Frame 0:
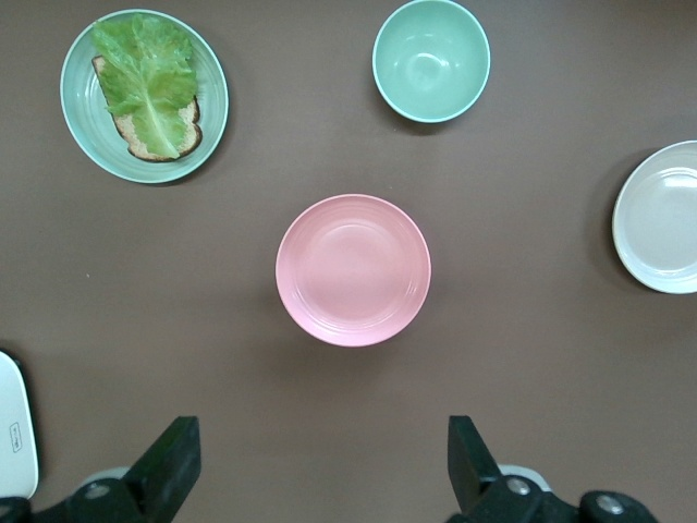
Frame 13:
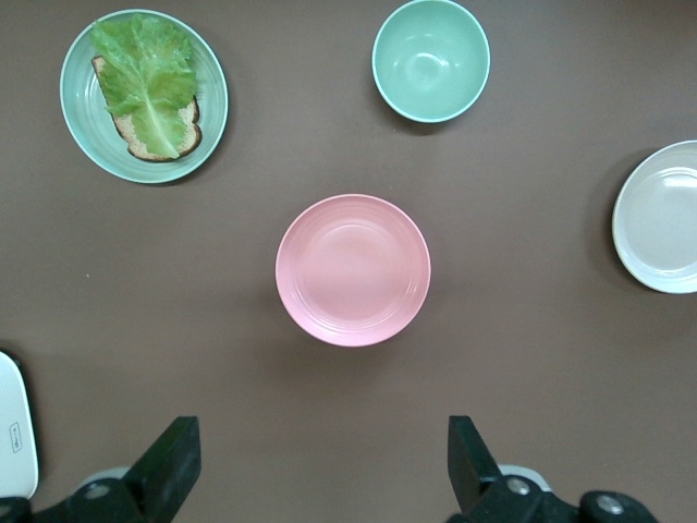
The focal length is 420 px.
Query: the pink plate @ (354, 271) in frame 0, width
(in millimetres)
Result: ~198 mm
